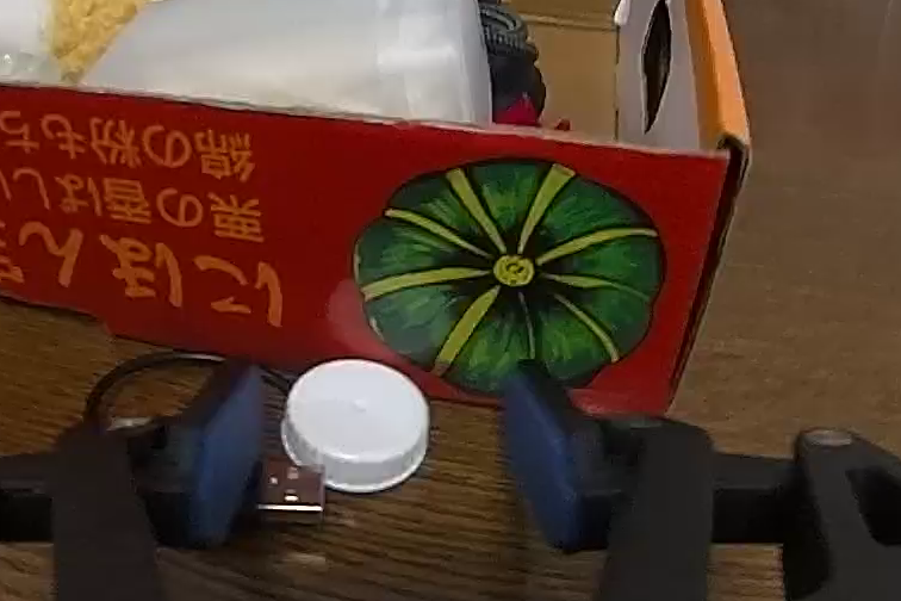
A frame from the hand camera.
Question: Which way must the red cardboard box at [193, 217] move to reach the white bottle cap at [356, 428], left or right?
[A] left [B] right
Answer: B

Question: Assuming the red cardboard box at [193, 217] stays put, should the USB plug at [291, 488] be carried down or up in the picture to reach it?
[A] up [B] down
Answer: A

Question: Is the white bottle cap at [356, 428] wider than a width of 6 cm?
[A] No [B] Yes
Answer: A

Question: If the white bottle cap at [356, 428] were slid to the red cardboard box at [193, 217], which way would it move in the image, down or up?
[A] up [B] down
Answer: A

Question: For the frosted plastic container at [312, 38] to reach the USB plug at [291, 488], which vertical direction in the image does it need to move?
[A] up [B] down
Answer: B

